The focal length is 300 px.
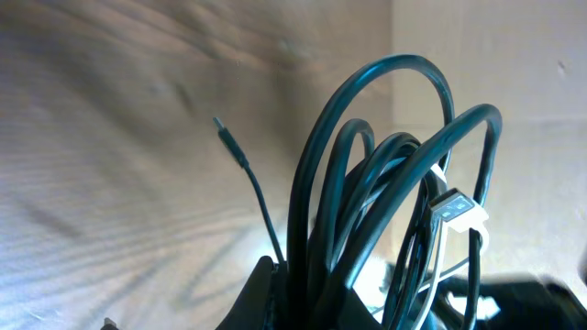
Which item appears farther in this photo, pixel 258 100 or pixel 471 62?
pixel 471 62

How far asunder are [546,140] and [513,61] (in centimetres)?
19.7

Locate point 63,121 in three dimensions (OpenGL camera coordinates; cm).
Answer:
(-15.2, 2.9, -19.3)

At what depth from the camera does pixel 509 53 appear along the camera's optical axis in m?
0.69

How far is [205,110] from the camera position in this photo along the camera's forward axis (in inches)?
11.47

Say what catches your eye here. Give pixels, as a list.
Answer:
- white plug [456, 209]

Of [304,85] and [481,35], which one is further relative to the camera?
[481,35]

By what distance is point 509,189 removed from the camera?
72.6 centimetres

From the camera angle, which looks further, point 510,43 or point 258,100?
point 510,43

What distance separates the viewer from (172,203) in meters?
0.27

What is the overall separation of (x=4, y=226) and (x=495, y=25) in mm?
909

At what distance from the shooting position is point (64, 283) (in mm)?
197

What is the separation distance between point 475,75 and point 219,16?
683 millimetres

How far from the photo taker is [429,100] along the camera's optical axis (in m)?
0.80

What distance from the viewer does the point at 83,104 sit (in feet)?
0.66

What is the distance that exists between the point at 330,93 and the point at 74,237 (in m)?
0.42

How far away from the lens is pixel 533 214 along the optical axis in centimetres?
70.6

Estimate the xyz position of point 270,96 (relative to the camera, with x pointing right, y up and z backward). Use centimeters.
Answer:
(-3.2, 8.6, -37.5)
